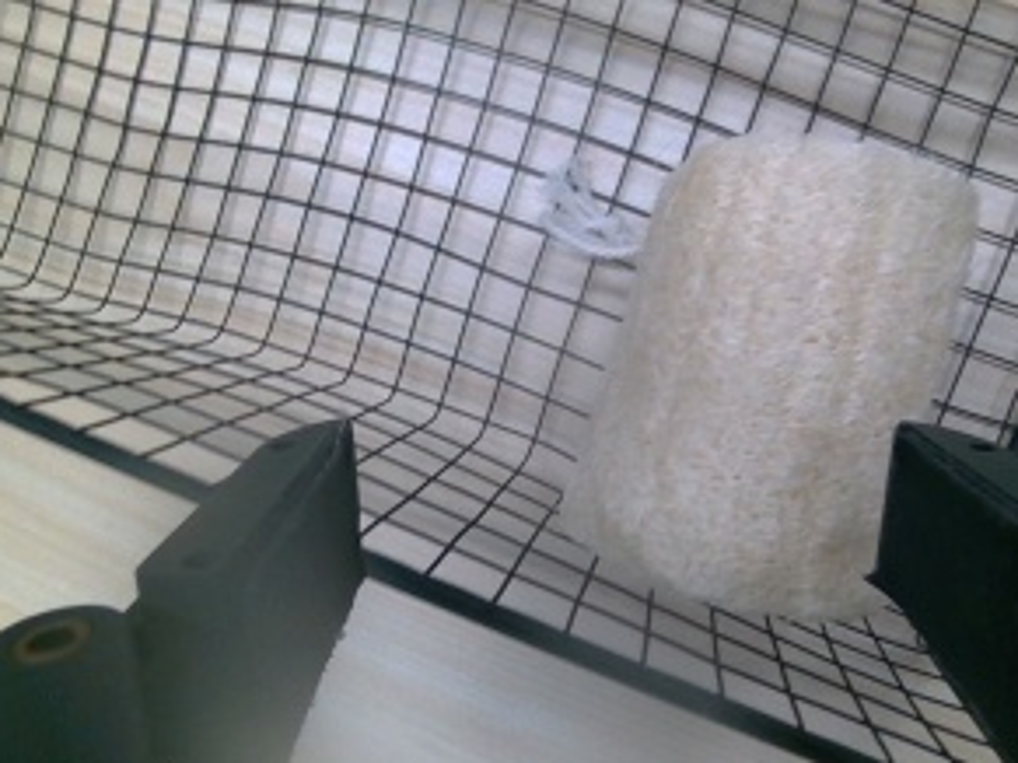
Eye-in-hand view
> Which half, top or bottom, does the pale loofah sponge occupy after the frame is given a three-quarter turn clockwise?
top
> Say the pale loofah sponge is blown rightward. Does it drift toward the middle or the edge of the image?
the edge
